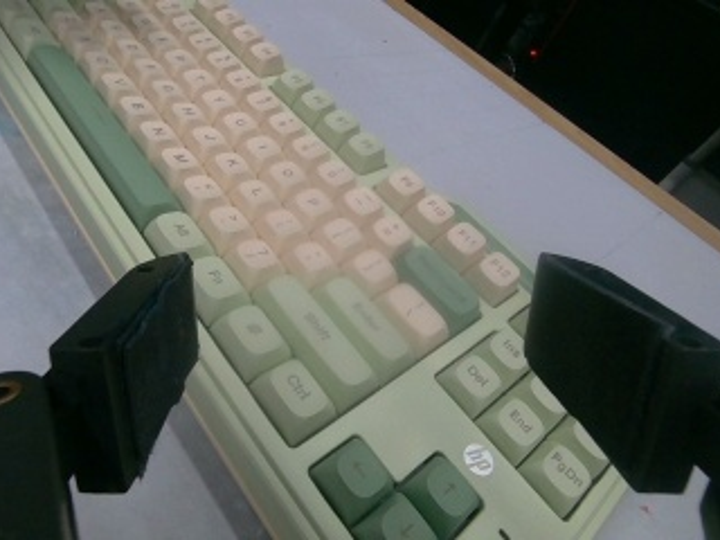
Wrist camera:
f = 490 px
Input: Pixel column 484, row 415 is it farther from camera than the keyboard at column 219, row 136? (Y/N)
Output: N
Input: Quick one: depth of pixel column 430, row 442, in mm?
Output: 155 millimetres
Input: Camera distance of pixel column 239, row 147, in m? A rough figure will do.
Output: 0.21 metres
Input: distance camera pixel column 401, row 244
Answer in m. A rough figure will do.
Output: 0.20 metres
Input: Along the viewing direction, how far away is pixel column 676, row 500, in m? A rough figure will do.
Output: 0.21 metres
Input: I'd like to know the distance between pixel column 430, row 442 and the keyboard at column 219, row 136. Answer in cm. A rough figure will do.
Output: 15 centimetres
